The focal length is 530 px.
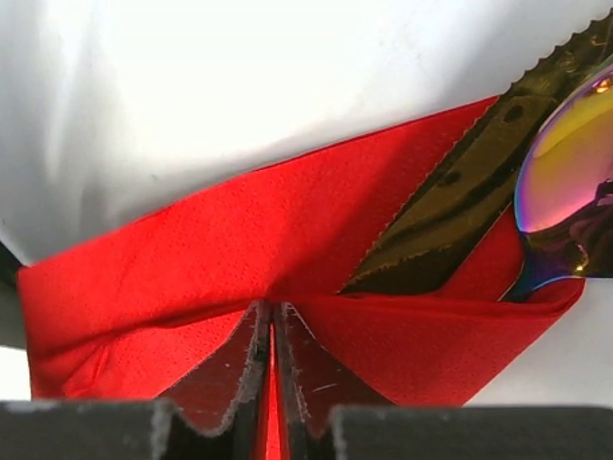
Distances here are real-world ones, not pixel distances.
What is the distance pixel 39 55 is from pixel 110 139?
37 mm

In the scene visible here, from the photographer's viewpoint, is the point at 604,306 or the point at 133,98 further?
the point at 133,98

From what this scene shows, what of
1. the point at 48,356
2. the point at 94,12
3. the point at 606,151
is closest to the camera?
the point at 606,151

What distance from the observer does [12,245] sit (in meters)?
0.211

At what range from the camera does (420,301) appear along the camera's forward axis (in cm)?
12.5

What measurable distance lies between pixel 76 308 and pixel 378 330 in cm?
9.8

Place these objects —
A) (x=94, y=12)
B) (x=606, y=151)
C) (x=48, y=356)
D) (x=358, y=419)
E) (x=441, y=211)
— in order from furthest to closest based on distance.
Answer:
(x=48, y=356)
(x=94, y=12)
(x=441, y=211)
(x=606, y=151)
(x=358, y=419)

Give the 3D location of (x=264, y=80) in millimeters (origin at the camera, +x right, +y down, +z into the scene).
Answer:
(-11, -37, 130)

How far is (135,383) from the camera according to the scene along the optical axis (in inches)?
6.62

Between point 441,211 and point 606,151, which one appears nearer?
point 606,151

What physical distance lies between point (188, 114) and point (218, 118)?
0.011 metres

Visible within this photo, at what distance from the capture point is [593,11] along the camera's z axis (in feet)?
0.313

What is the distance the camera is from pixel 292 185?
0.131 m

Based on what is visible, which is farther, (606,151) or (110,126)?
(110,126)

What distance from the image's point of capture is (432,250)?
0.395 feet

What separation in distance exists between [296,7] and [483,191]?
2.30 inches

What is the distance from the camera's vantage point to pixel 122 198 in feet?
0.554

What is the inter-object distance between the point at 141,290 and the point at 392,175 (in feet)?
0.281

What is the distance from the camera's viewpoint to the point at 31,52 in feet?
0.545

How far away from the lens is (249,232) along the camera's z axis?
0.462 ft

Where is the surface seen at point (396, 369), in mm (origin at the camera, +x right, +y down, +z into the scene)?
(23, 35, 132)

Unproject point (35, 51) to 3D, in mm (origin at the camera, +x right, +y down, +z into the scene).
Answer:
(-87, -58, 165)
